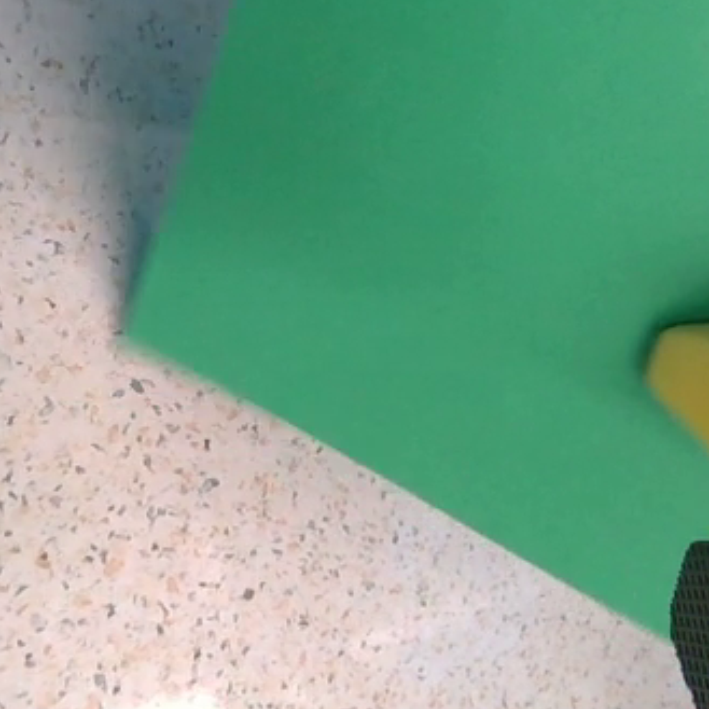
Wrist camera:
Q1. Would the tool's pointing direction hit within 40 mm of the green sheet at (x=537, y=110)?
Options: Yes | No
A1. No

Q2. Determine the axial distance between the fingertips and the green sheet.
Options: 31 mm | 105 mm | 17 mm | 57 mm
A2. 105 mm

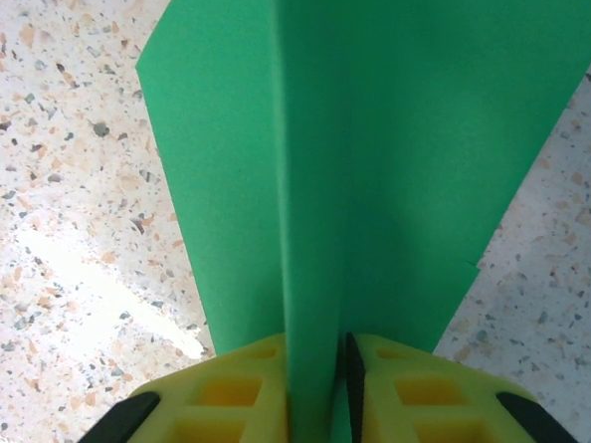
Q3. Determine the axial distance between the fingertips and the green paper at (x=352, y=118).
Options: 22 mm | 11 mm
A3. 22 mm

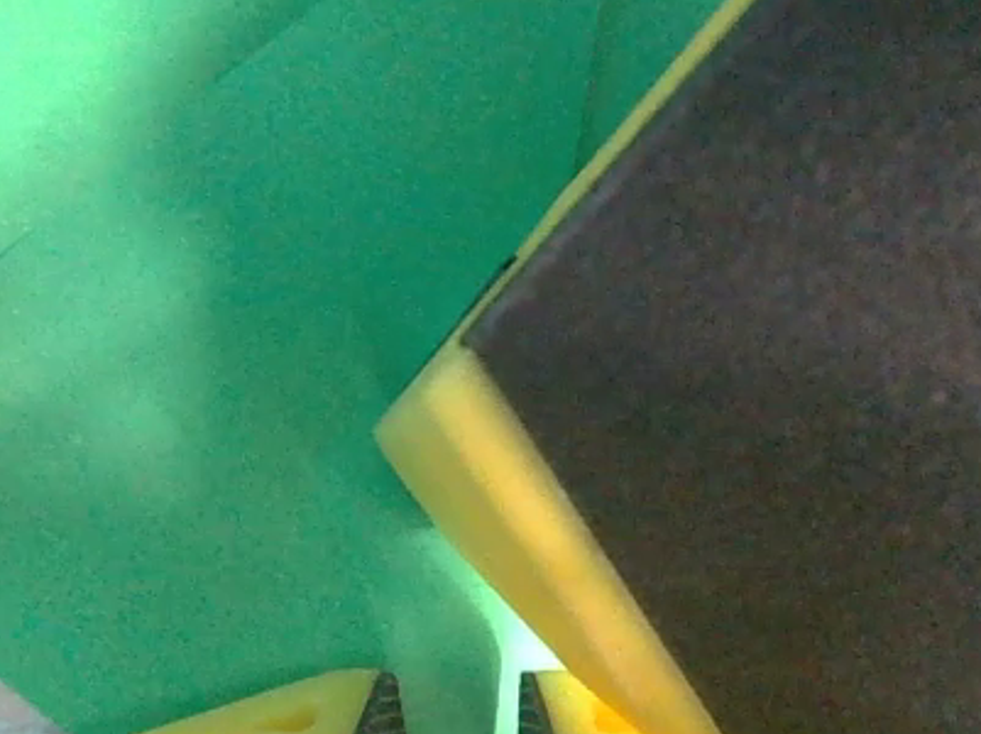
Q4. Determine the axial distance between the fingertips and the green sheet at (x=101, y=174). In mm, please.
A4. 8 mm

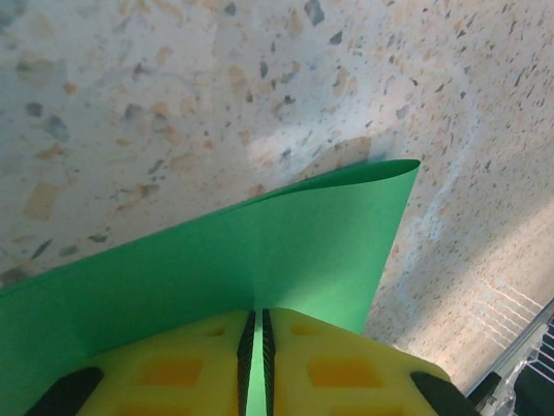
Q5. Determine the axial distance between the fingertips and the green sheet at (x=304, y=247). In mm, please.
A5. 6 mm

